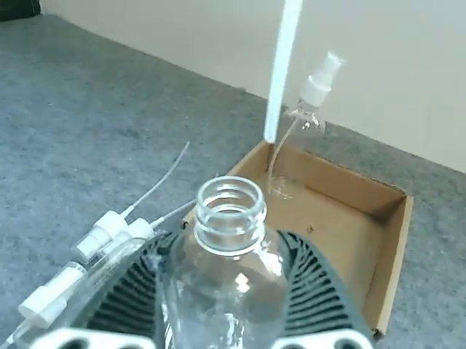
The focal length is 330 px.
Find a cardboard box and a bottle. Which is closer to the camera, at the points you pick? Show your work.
Cardboard box: pixel (354, 216), depth: about 32.8 cm
Bottle: pixel (227, 272), depth: about 10.3 cm
Comparison: 10.3 < 32.8
Closer to the camera: bottle
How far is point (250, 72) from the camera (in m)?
0.494
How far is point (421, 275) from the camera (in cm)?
28.6
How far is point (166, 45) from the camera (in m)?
0.540
